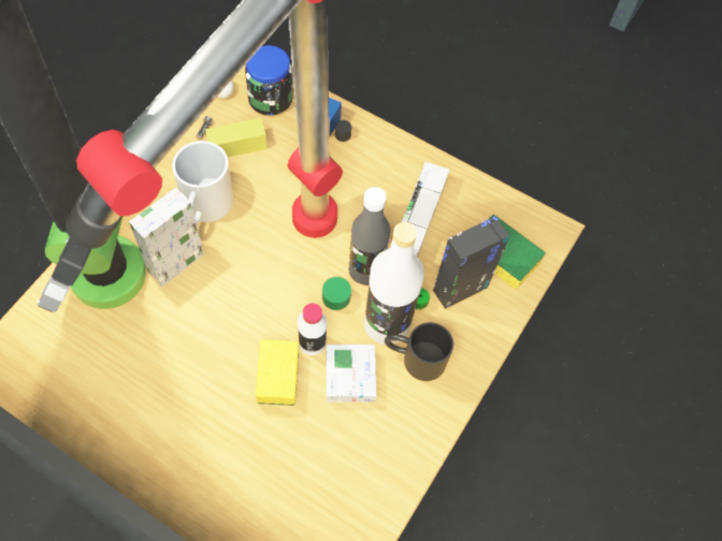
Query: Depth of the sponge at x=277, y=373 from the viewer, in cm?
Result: 128 cm
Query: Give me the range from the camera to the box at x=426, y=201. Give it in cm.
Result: 144 cm
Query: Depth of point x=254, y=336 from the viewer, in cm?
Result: 135 cm
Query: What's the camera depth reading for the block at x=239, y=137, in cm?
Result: 147 cm
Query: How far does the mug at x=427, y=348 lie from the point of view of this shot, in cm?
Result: 135 cm
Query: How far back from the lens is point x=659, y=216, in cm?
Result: 257 cm
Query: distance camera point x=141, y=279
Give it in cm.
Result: 136 cm
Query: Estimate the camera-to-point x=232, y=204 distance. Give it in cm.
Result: 146 cm
